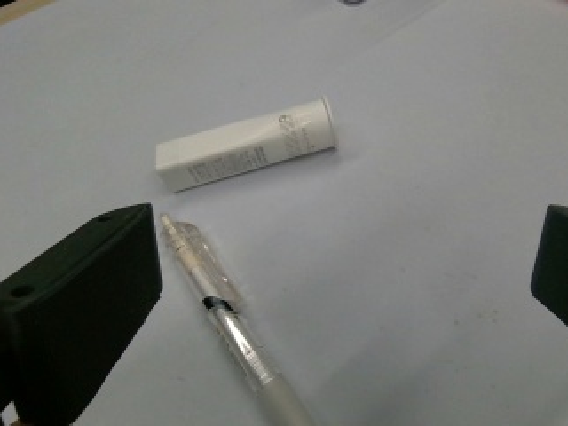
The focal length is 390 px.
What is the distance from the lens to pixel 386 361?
14.0cm

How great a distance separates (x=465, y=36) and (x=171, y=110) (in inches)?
7.48

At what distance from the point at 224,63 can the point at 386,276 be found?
185 millimetres

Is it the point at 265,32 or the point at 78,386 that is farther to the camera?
the point at 265,32

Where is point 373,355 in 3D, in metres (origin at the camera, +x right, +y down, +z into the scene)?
(0.034, 0.054, 0.142)

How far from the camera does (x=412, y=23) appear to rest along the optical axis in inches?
9.78

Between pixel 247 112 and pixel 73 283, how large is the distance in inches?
7.01

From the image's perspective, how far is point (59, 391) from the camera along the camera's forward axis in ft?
0.217

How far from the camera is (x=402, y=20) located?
253mm

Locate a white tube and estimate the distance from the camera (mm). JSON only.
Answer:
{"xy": [249, 146], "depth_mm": 187}

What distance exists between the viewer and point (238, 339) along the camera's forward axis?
15.2 centimetres

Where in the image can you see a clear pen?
(226, 323)

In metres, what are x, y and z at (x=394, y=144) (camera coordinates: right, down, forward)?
(0.057, -0.035, 0.195)

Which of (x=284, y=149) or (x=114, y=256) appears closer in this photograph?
(x=114, y=256)

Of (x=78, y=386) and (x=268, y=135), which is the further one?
(x=268, y=135)

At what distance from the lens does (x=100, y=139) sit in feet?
0.801

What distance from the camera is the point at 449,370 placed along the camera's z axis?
133 mm

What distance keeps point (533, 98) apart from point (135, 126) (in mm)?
229

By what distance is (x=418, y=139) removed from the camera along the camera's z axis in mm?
194
